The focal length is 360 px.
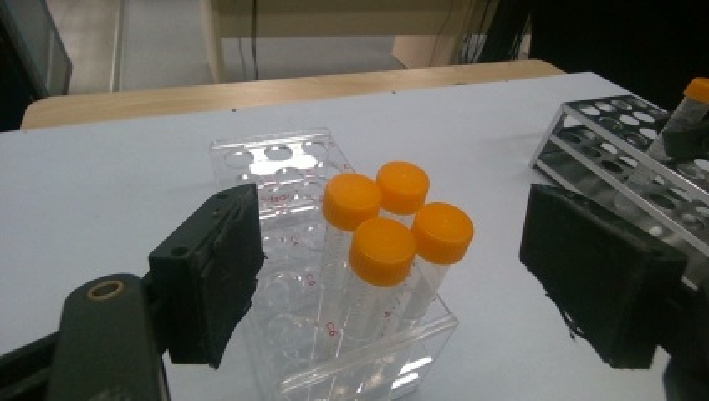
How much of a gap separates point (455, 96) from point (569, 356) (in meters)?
0.347

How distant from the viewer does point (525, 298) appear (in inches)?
10.06

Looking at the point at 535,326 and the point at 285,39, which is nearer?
the point at 535,326

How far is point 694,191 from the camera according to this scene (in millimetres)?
254

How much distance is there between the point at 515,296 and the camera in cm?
25.6

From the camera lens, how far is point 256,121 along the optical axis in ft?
1.240

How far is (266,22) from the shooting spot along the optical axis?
1.429 meters

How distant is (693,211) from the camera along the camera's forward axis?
27.2 centimetres

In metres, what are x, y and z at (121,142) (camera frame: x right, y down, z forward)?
(-0.210, -0.052, 0.325)

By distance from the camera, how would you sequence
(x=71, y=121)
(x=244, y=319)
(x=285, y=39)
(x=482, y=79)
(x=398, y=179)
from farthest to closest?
1. (x=285, y=39)
2. (x=482, y=79)
3. (x=71, y=121)
4. (x=244, y=319)
5. (x=398, y=179)

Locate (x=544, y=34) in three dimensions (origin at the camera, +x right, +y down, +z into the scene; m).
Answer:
(0.733, -0.643, 1.390)

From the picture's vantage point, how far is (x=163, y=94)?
1.428ft

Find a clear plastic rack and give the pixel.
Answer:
[276, 167]

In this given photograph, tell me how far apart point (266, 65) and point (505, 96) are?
1748mm

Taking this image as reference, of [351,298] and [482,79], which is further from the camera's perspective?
[482,79]

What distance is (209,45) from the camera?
1.731 meters

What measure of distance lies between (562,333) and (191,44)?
97.88 inches

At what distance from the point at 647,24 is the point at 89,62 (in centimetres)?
238.7
